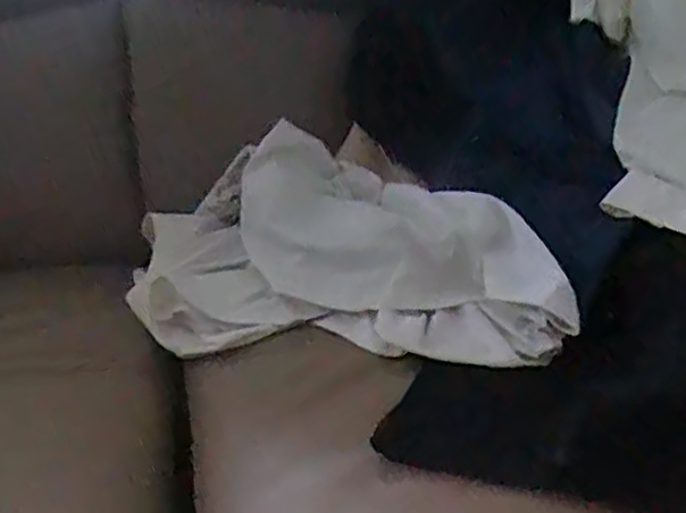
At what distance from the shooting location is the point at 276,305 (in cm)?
65.0

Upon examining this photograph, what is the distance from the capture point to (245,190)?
27.64 inches

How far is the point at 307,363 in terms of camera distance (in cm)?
58.7

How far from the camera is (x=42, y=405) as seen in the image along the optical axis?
0.673m

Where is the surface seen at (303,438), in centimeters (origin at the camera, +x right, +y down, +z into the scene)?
(-2.7, 12.5, 50.6)

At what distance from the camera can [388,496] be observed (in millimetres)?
441

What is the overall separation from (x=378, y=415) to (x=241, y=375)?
0.414 ft

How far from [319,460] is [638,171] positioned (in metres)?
0.362

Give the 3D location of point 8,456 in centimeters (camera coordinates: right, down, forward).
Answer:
(-30.1, 18.0, 66.2)

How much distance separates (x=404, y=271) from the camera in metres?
0.629

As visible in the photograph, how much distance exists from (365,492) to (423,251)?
240mm

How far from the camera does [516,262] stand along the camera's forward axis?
0.572 meters

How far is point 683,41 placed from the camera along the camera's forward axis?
0.678m

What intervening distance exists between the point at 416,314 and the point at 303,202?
0.158m

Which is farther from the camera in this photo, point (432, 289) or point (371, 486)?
point (432, 289)

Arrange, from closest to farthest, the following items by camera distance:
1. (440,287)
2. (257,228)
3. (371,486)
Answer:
1. (371,486)
2. (440,287)
3. (257,228)

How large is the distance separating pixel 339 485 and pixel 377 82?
1.485ft

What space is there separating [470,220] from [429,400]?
7.38 inches

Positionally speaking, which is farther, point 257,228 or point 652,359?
point 257,228

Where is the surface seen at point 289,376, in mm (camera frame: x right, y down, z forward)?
(-42, 93, 571)

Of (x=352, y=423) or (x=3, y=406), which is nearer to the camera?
(x=352, y=423)

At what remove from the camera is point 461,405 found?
0.481m

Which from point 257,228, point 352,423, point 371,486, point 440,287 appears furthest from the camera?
point 257,228
